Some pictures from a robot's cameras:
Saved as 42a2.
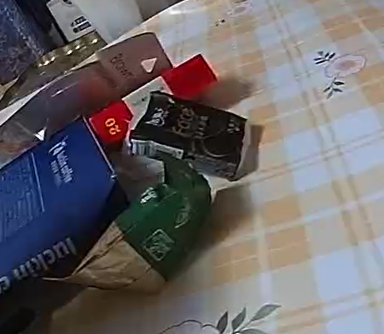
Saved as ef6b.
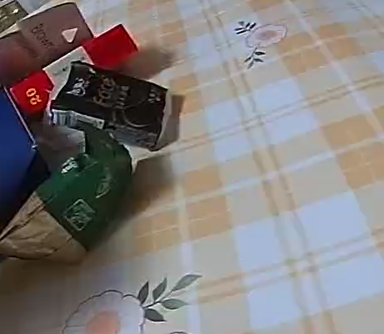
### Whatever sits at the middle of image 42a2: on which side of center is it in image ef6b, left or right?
left

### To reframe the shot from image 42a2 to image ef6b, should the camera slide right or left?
right

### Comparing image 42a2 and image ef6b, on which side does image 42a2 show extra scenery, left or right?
left

